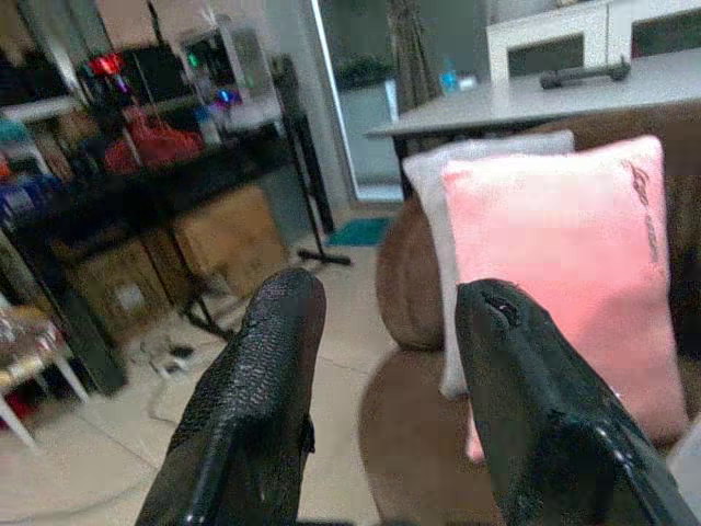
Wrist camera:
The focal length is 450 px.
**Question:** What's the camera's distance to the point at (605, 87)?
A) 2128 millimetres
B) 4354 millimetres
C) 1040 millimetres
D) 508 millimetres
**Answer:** C

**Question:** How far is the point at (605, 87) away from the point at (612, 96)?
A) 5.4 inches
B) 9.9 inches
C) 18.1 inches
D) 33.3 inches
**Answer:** A

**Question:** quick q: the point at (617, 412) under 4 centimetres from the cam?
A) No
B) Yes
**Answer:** A

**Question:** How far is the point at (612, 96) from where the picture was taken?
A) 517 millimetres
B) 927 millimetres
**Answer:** B

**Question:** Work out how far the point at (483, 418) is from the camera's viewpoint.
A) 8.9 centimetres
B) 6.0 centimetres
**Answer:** A

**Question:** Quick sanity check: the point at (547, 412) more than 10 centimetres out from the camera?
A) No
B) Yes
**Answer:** A

